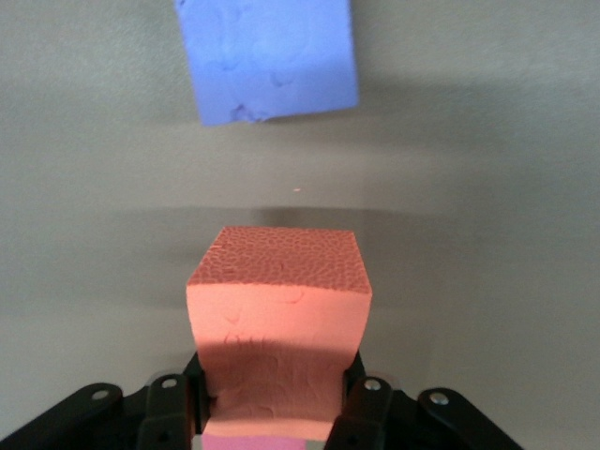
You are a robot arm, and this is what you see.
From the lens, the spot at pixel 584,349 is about 25 cm away.
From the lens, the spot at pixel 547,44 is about 18 cm away.
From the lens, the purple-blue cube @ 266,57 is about 13 cm away.
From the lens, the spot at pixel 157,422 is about 9 cm away.
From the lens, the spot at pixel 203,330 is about 12 cm away.
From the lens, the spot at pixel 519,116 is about 20 cm away.
